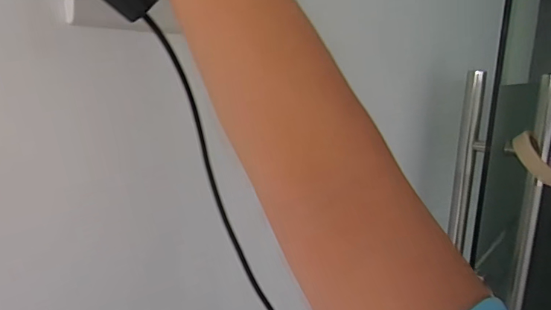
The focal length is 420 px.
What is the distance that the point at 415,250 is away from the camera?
9.04 inches

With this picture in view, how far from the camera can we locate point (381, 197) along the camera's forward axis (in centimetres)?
24.3

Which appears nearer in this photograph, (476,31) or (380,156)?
(380,156)

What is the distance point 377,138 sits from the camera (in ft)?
0.823

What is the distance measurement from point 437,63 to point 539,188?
0.331m

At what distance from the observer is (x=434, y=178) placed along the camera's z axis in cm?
101.8

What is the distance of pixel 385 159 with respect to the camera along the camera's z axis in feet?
0.817

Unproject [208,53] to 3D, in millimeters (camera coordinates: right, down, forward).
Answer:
(-40, -60, 252)

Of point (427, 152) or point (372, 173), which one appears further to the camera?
point (427, 152)

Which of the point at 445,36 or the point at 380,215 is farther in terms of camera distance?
the point at 445,36

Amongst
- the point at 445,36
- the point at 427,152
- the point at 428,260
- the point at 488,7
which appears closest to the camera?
the point at 428,260

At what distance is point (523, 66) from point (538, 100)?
2.782 ft

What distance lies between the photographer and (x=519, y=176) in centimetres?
78.1

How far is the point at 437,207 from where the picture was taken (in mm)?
1047

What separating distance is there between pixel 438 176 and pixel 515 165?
0.242 metres

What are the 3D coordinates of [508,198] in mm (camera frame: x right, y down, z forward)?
(485, 91, 856)

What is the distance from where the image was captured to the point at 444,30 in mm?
895

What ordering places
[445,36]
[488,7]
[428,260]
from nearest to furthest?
[428,260] → [488,7] → [445,36]

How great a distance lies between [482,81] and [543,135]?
0.151m

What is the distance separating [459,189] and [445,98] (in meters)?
0.200

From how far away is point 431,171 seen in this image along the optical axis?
1.021 m

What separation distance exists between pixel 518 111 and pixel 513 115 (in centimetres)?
1.1

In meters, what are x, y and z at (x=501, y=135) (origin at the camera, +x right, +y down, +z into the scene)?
(0.441, -0.037, 0.804)
